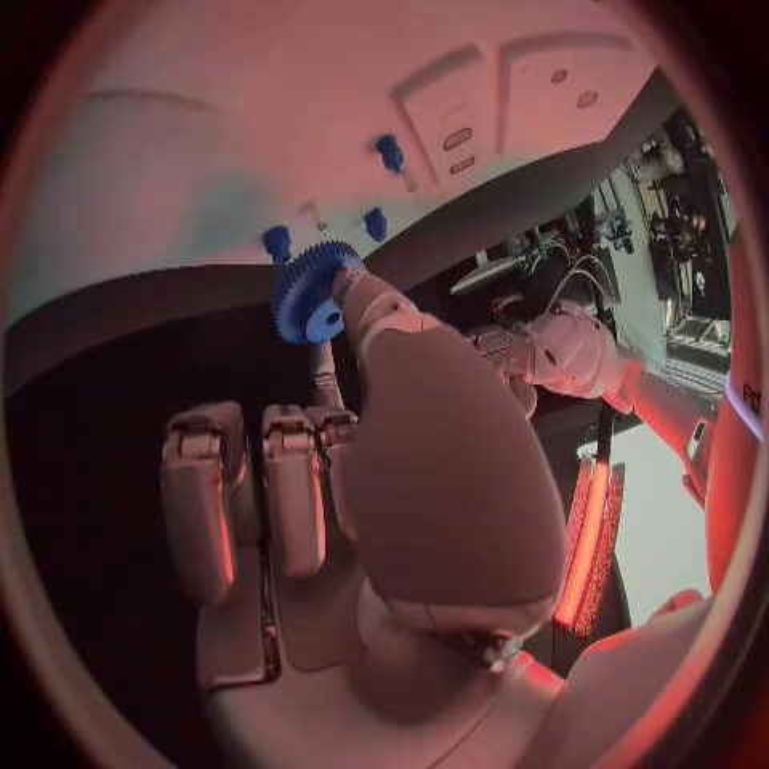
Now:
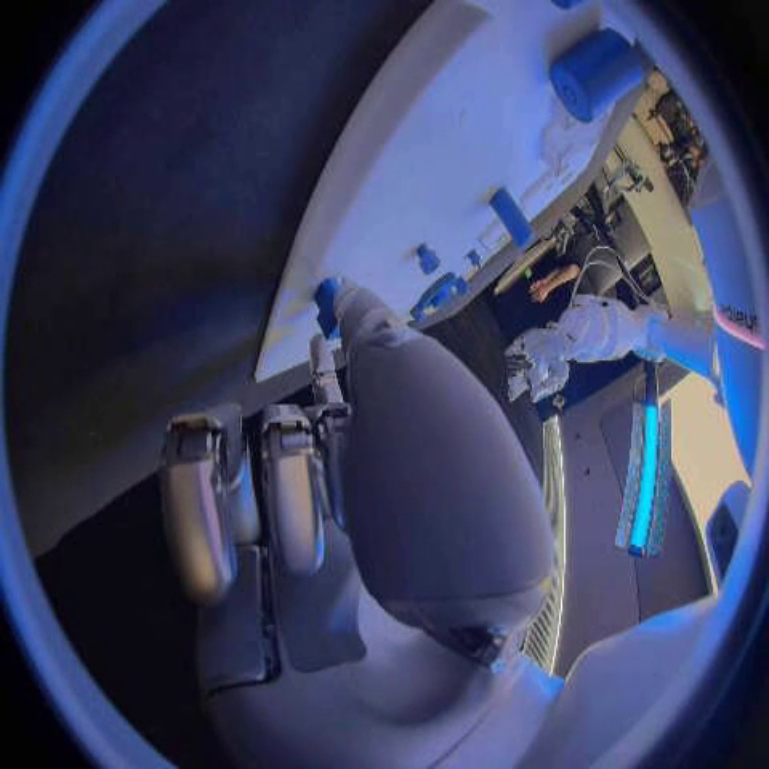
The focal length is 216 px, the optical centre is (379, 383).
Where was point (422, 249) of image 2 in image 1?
moved
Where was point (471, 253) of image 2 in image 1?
[384, 142]
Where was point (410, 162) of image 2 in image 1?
out of view
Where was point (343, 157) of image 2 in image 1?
out of view
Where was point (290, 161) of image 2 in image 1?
out of view
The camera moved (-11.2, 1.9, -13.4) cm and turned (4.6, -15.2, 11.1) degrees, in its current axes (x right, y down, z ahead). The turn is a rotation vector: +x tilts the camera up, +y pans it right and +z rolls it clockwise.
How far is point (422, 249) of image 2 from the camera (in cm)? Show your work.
In image 1: it moved, so can't triangulate
Estimated depth ≈ 12.9 cm
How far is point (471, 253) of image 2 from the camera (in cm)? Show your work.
In image 1: (384, 142)
Lens distortion: too large to triangulate
Estimated depth ≈ 24.9 cm
